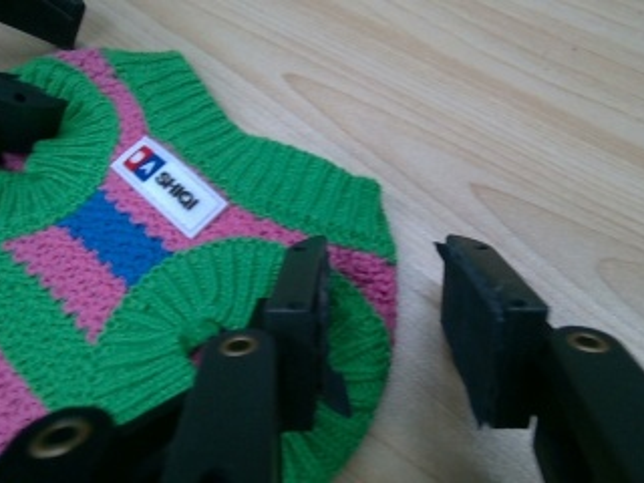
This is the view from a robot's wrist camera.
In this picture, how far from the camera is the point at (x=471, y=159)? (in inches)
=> 5.2 inches
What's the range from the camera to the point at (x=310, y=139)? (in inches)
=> 5.6 inches
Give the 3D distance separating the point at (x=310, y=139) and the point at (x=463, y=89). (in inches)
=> 2.1 inches
